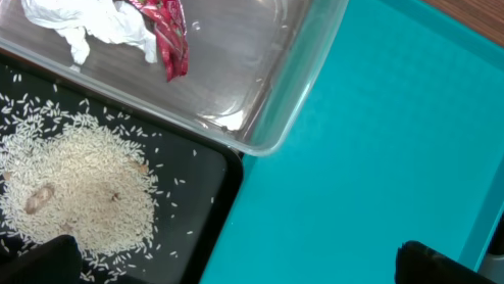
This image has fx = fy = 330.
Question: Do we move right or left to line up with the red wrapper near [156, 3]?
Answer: left

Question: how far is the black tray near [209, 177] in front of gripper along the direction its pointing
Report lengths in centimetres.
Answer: 21.4 centimetres

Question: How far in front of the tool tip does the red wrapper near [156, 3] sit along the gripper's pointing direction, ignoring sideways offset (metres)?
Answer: 0.234 metres

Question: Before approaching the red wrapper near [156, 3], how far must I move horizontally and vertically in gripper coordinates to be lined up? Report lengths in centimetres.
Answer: left by 7.2 centimetres / up by 5.0 centimetres

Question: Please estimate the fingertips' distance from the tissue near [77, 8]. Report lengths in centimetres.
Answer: 26.3 centimetres

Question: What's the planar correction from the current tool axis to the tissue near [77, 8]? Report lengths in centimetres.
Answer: left by 13.5 centimetres / up by 4.8 centimetres

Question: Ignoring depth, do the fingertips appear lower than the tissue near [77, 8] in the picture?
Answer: yes

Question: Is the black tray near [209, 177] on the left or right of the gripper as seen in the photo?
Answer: left

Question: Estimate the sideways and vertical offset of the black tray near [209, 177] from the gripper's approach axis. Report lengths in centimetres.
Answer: left by 3.1 centimetres / down by 11.3 centimetres

